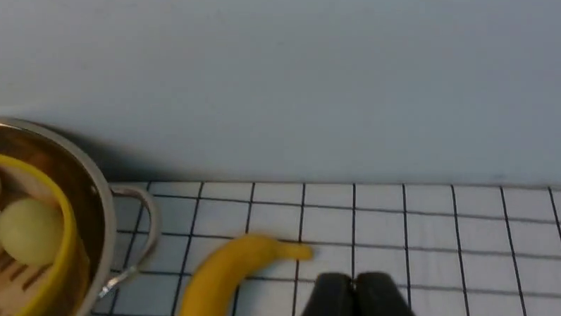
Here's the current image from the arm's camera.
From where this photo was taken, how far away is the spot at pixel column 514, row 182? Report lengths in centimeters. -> Around 61.4 cm.
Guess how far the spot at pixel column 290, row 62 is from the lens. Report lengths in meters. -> Around 0.504 m.
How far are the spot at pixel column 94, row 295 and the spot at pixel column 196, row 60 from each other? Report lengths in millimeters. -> Around 190 mm.
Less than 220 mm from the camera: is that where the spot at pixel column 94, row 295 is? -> Nope.
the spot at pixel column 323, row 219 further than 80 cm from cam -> Nope.
